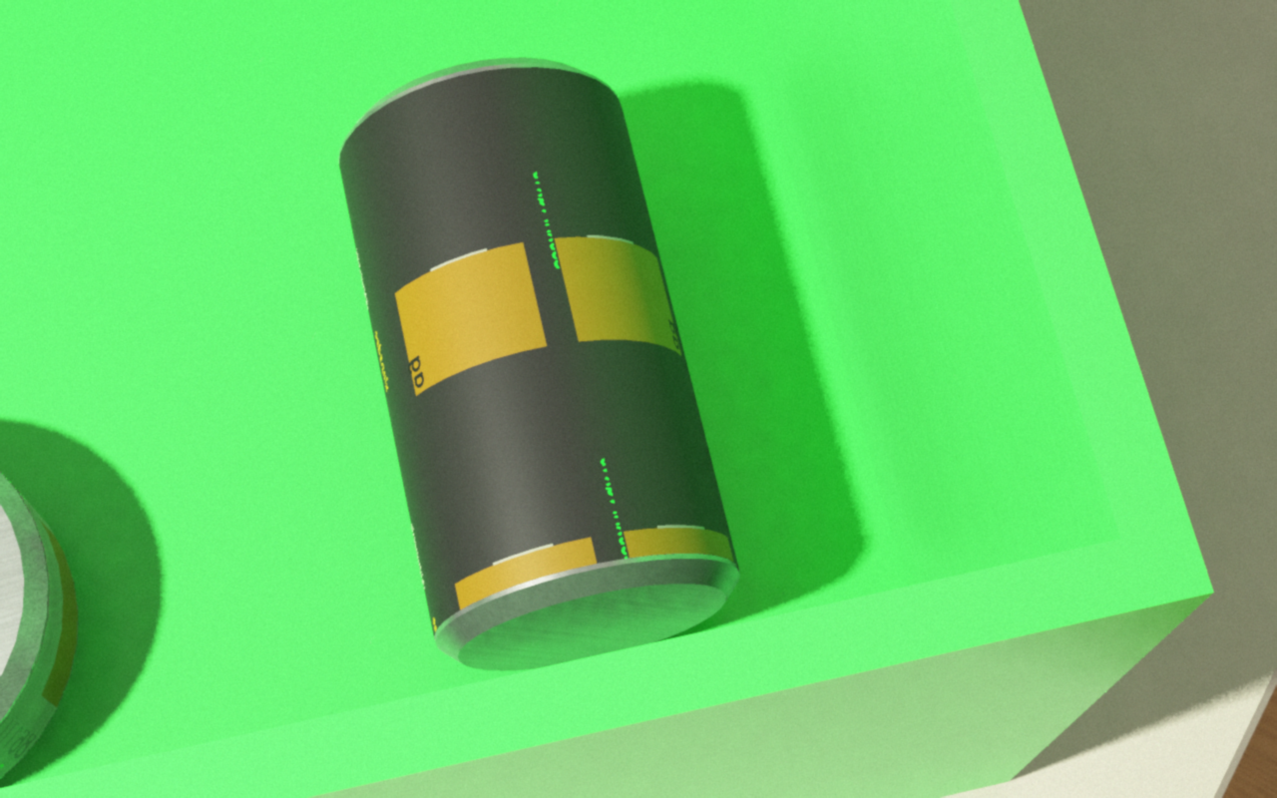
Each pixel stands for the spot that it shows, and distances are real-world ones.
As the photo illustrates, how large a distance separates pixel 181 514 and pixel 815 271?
16.1 cm

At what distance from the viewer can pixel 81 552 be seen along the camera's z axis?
0.480 metres

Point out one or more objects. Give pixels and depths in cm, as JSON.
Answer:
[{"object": "can", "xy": [533, 367], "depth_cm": 42.6}]

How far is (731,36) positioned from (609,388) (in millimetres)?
137

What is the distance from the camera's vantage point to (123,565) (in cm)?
47.9

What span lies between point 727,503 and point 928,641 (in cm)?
18.3

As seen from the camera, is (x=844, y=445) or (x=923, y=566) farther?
(x=844, y=445)

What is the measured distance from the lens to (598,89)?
1.517 feet

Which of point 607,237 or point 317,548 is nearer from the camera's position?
point 607,237

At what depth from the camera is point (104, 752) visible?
464 millimetres

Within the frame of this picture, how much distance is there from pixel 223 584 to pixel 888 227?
0.174 metres

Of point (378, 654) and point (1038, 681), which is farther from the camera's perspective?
point (378, 654)

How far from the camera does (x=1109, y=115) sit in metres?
0.524

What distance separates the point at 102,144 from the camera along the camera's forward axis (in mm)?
514

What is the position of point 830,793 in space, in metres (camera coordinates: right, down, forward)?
(0.038, 0.079, 0.418)

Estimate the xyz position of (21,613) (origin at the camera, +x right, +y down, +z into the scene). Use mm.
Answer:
(-130, 45, 439)

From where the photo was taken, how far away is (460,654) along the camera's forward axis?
0.436 m

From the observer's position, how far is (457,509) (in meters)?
0.424
